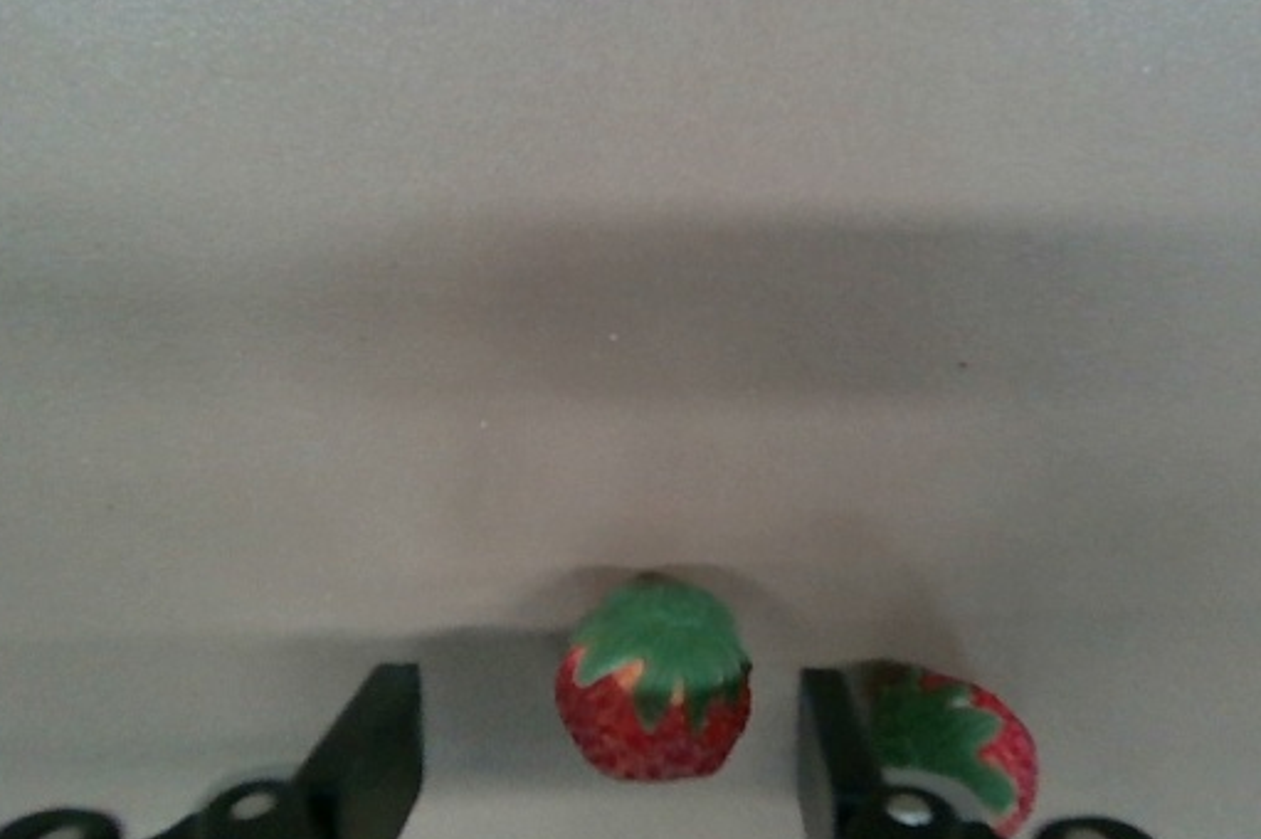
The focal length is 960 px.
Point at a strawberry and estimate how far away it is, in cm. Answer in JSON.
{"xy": [655, 674], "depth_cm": 14.6}
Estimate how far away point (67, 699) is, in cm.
16.2
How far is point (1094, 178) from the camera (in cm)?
15.7
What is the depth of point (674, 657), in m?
0.148
